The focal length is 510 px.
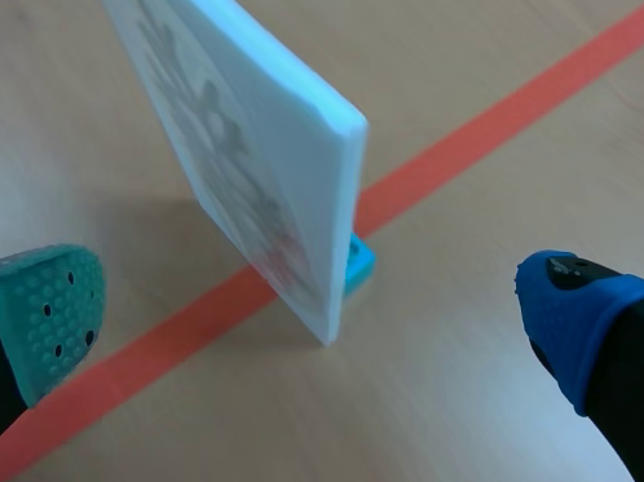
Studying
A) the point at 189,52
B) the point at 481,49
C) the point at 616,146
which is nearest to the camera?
the point at 189,52

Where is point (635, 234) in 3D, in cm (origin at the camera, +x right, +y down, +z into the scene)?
(14.8, -0.3, 22.8)

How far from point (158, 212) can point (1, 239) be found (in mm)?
73

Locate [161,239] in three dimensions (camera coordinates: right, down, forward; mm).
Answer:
(-74, 0, 240)

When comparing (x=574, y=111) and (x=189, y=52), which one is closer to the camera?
(x=189, y=52)

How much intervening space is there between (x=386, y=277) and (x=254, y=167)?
0.383 ft

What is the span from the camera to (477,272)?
0.225 metres

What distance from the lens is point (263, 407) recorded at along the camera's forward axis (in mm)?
206

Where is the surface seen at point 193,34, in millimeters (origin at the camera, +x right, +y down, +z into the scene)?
(-25, -40, 101)

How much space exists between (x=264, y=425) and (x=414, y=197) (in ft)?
0.405

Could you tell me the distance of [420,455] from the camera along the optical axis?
0.195 meters

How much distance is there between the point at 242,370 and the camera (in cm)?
21.3

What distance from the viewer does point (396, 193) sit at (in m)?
0.244

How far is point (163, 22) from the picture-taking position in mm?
110

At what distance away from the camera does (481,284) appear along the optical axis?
222 millimetres

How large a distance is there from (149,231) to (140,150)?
0.047m

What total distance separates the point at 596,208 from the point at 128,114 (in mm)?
240

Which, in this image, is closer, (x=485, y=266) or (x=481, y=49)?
(x=485, y=266)

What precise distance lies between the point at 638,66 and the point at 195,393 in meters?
0.283

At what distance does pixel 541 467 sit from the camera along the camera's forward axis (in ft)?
0.623

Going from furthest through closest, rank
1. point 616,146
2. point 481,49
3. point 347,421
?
1. point 481,49
2. point 616,146
3. point 347,421

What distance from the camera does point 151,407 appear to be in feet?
0.686

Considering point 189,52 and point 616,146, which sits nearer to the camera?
point 189,52
